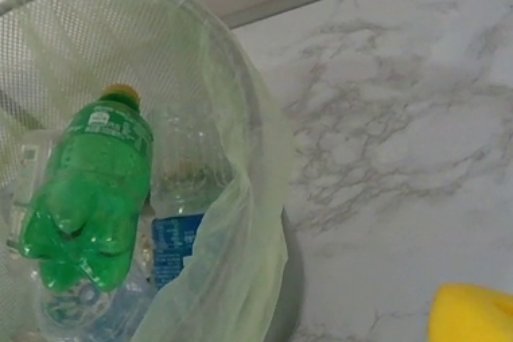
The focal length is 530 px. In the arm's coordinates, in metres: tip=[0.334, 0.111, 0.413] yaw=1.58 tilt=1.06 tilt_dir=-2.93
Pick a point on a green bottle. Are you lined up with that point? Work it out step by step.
Green bottle: at (82, 212)
Spot straight below the gripper: below the image
Offset right in the image ≈ -0.098 m
Offset up in the image ≈ 0.077 m
Image right, in the arm's axes = (cos(yaw), sin(yaw)) = (cos(1.58), sin(1.58)) = (-0.009, 1.000)
Image up, in the arm's axes = (-sin(yaw), cos(yaw)) = (-1.000, -0.009)
Move = offset right × image right + offset up × image up = -0.098 × (-0.009, 1.000) + 0.077 × (-1.000, -0.009) = (-0.076, -0.099) m
Goal = tip + move = (0.334, 0.111) + (-0.076, -0.099) = (0.258, 0.012) m
Distance to move = √((-0.076)² + (-0.099)²) = 0.125 m
Lined up (within 0.02 m)? 0.125 ≥ 0.02, so no
